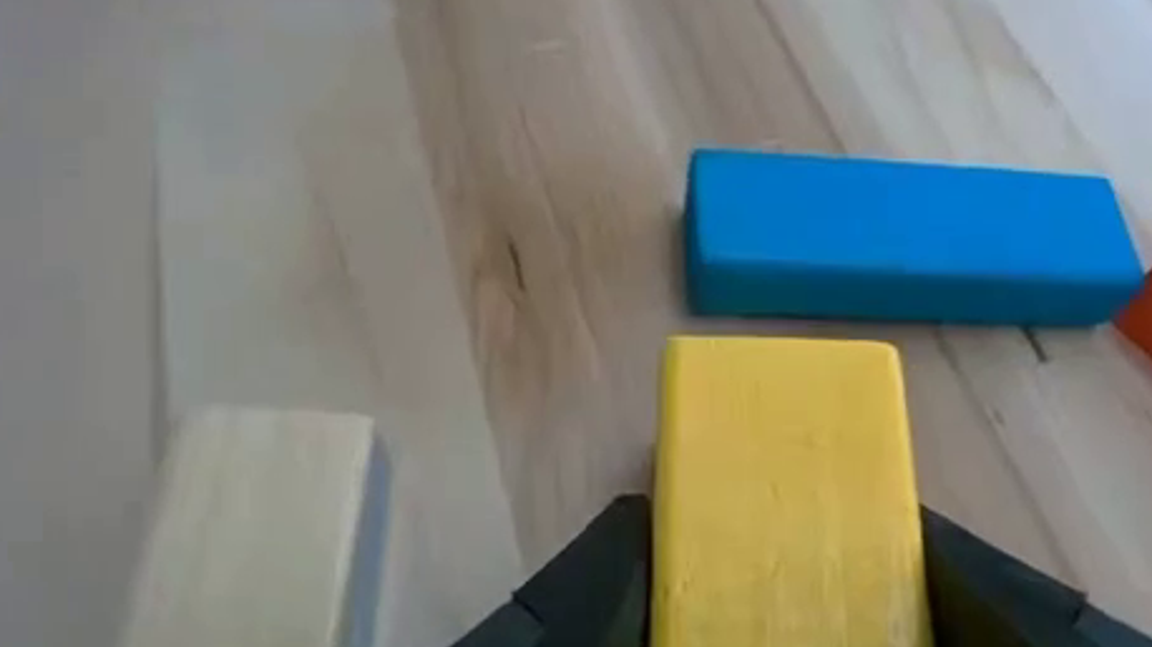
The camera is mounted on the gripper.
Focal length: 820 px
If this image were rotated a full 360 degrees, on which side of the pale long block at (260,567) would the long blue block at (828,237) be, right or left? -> right
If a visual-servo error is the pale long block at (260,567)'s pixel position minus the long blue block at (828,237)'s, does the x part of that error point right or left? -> left
